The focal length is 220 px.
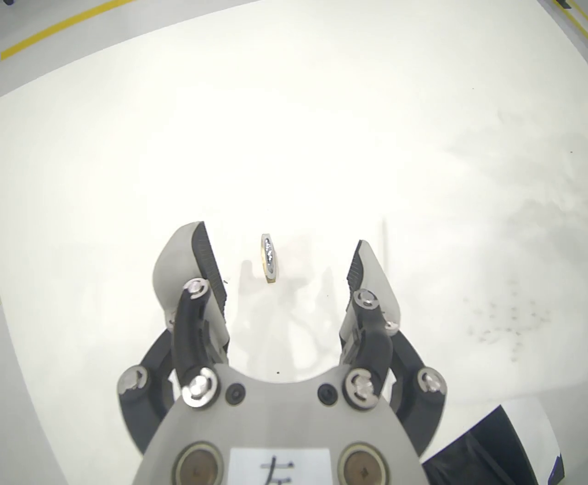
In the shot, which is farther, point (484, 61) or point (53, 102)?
point (484, 61)

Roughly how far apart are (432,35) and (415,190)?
257mm

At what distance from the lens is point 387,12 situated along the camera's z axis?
0.295 meters

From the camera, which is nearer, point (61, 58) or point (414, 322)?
point (414, 322)

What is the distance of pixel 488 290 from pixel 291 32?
403 mm

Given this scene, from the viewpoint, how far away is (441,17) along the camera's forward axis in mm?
304

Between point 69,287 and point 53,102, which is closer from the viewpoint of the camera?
point 69,287

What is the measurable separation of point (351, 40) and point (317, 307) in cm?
34.9

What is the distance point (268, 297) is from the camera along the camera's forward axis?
22.3cm

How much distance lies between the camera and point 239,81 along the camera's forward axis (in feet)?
0.851

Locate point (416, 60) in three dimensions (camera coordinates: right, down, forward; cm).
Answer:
(17.9, -25.2, 28.4)

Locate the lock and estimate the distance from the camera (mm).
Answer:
(268,258), 173 mm

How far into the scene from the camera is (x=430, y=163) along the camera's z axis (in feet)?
0.850

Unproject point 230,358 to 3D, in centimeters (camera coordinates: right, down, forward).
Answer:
(-5.4, 11.2, 21.1)

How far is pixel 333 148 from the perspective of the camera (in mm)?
254

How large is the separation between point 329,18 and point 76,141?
0.362m

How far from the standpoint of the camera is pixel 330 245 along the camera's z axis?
235mm

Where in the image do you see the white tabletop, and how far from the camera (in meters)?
(321,115), 0.259 meters

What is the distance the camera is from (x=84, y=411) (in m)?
0.193
